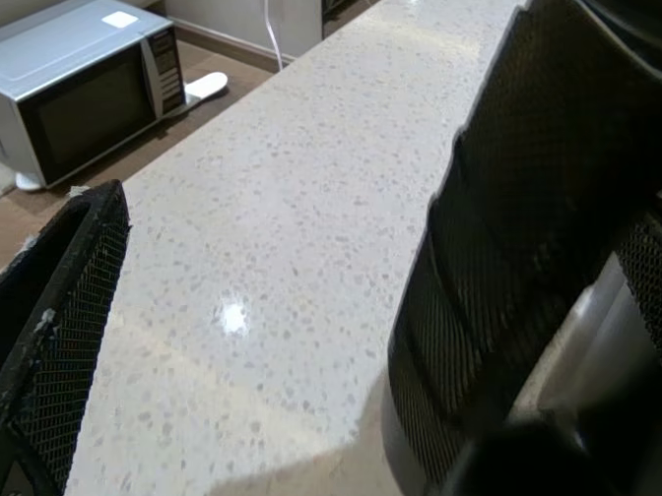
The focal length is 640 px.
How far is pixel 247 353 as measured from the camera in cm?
24.3

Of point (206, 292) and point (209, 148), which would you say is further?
point (209, 148)

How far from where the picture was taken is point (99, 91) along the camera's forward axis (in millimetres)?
1465

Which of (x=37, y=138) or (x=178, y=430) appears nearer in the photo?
(x=178, y=430)

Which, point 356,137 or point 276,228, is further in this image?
point 356,137

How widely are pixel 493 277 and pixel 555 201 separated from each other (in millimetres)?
17

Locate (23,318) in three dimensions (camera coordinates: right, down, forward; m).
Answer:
(-0.043, 0.010, 0.088)

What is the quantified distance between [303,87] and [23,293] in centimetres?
30.5

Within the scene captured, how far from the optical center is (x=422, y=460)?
0.120 m

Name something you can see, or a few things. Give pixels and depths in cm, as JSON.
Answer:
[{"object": "microwave", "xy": [63, 86], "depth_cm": 138.4}]

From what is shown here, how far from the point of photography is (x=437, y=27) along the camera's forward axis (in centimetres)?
43.1

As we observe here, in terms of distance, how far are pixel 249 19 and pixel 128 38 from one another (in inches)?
16.89

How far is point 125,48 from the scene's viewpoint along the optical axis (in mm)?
1473

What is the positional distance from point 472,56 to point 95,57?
1246 mm

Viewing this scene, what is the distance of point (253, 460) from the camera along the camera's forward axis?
0.215 m

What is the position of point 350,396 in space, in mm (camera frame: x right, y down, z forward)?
(7, 53, 231)

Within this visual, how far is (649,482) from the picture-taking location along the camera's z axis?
14.8 centimetres

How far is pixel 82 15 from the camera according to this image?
1.571 metres
